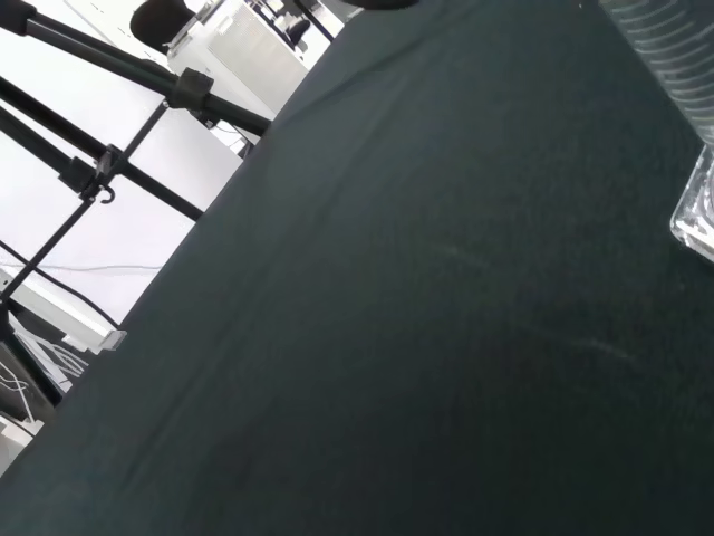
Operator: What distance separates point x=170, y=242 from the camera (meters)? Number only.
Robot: 2.739
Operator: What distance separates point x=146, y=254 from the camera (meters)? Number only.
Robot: 2.686
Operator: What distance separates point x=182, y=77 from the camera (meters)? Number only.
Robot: 0.684
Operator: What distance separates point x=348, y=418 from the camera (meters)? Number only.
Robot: 0.243
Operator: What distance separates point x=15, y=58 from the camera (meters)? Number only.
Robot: 2.595
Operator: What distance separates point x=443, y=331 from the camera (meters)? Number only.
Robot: 0.235
